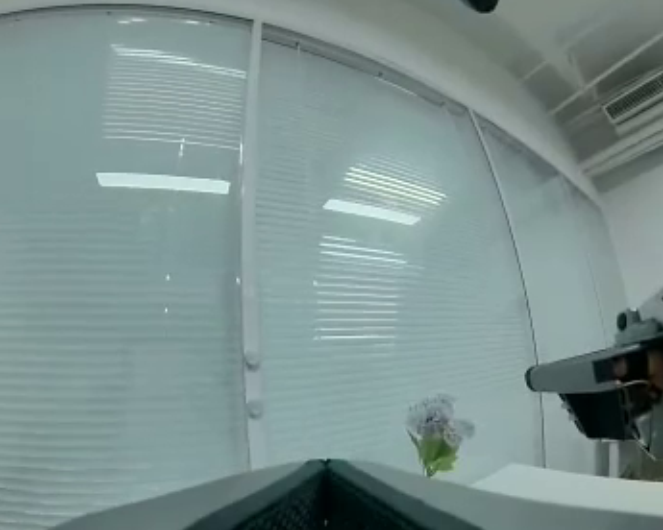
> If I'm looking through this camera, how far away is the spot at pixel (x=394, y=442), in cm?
62.3 cm
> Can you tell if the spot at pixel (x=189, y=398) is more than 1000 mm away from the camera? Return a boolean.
false
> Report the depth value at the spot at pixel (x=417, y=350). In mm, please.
752 mm
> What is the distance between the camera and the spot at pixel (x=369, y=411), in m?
0.629 m
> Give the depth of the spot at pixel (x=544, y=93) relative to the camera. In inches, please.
95.8 in
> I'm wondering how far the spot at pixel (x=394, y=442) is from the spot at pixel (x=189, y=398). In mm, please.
500 mm
